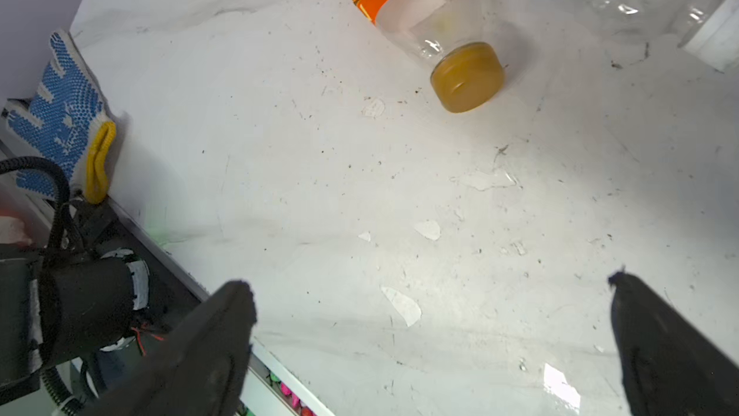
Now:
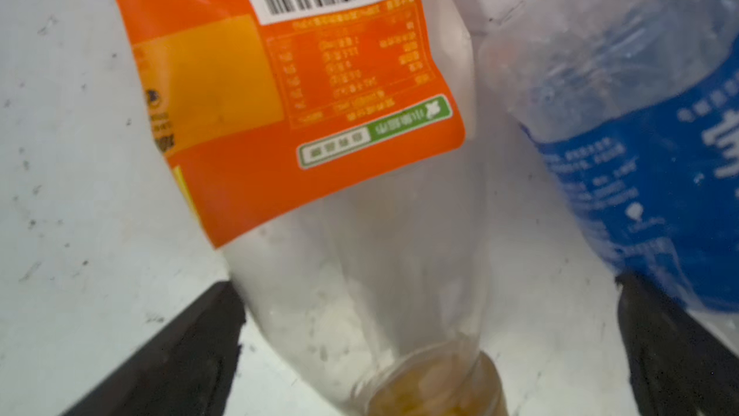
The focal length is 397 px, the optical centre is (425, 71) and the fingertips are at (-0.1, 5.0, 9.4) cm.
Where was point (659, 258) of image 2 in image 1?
out of view
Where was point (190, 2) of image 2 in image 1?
out of view
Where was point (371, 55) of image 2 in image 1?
out of view
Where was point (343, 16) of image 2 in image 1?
out of view
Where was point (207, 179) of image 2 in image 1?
[369, 3]
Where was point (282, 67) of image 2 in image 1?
out of view
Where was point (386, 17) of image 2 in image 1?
out of view
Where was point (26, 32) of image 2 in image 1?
[313, 5]
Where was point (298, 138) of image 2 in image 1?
out of view
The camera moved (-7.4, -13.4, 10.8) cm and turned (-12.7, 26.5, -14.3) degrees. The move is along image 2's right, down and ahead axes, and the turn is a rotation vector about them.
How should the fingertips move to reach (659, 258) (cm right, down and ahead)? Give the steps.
Match in image 1: out of view, so can't triangulate
Estimated depth: about 8.1 cm
Right of the camera: about 4.8 cm
Down from the camera: about 3.6 cm
Offset = (right, down, depth) - fingertips = (4.8, 3.6, 8.1) - (-0.1, 5.0, 9.4) = (4.9, -1.4, -1.3) cm
Would the fingertips close on that exact spot? no
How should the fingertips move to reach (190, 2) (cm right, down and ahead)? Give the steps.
Match in image 1: out of view, so can't triangulate
Estimated depth: about 8.6 cm
Right of the camera = (x - centre x) * depth / focal length = (190 - 425) * 8.6 / 397 = -5.1 cm
Down from the camera = (y - centre y) * depth / focal length = (2 - 71) * 8.6 / 397 = -1.5 cm
Offset = (right, down, depth) - fingertips = (-5.1, -1.5, 8.6) - (-0.1, 5.0, 9.4) = (-5.0, -6.5, -0.8) cm
Would the fingertips close on that exact spot? no
